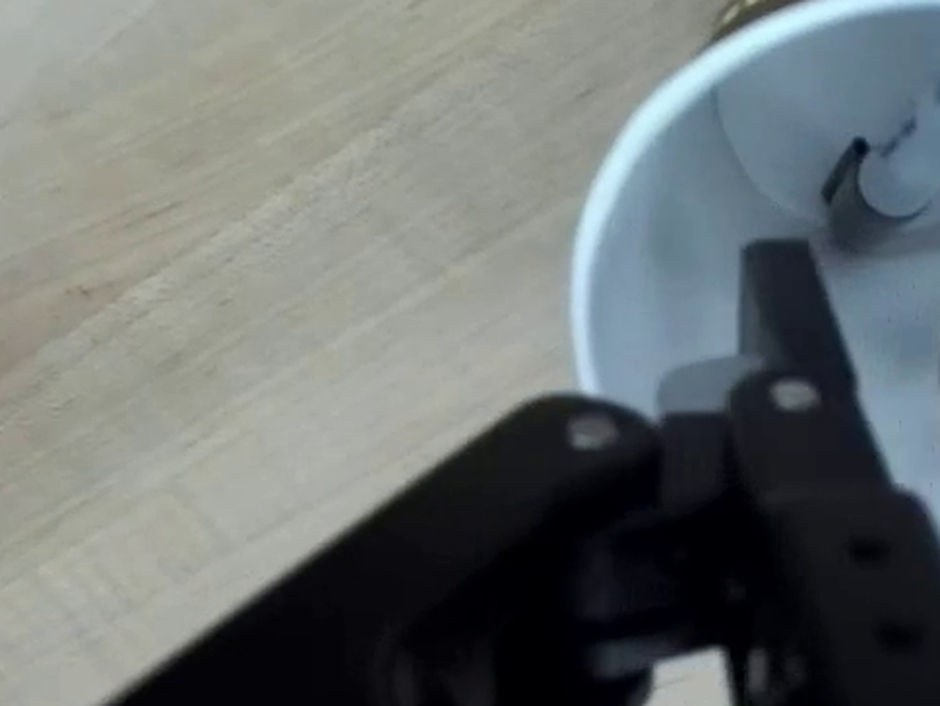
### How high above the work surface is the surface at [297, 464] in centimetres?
Its height is 0.0 centimetres.

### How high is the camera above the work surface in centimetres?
It's 26.2 centimetres up.

